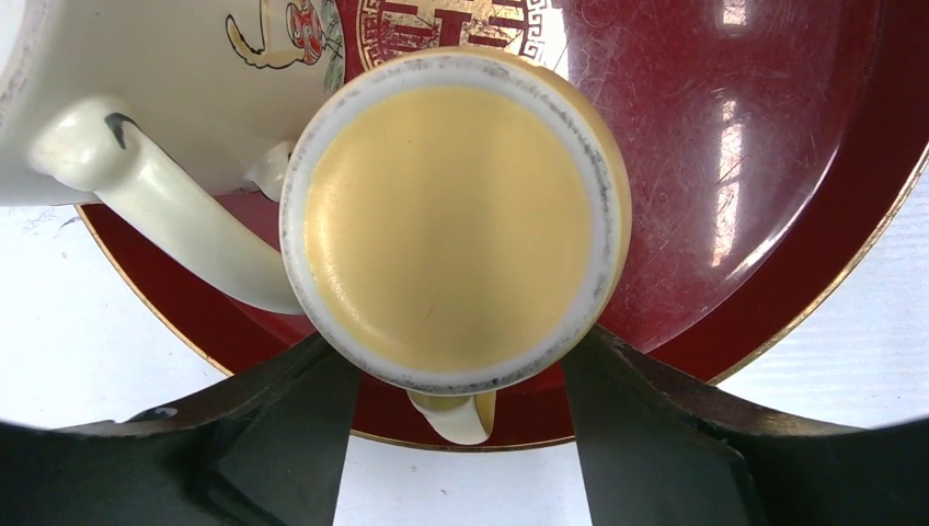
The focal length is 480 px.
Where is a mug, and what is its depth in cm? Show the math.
Location: (456, 207)
Edge pixels: (326, 102), (583, 333)
Apparent size = √((583 − 326)² + (333 − 102)²) = 346 px
Physical size ≈ 6.1 cm
Depth = focal length × physical size ÷ apparent size = 480 × 6.1 ÷ 346 = 8.5 cm
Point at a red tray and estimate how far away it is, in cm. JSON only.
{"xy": [759, 95], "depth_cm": 16.0}
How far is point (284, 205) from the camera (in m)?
0.087
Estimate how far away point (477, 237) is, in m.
0.083
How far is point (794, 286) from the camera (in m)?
0.157
